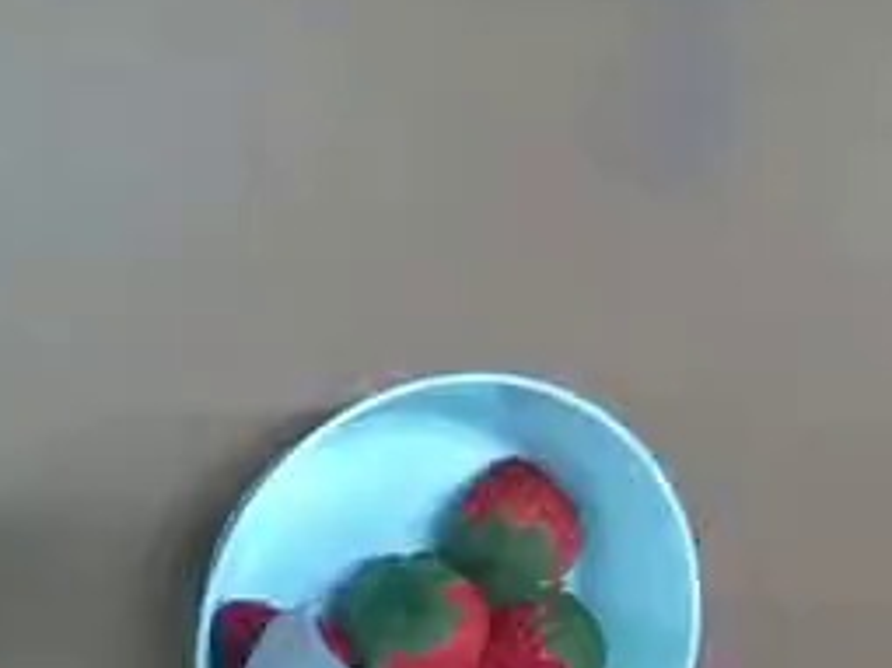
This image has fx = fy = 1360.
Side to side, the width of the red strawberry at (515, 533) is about 0.029 m.
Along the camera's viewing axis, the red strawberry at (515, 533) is 0.312 m out.
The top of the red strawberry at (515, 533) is 0.040 m above the table.
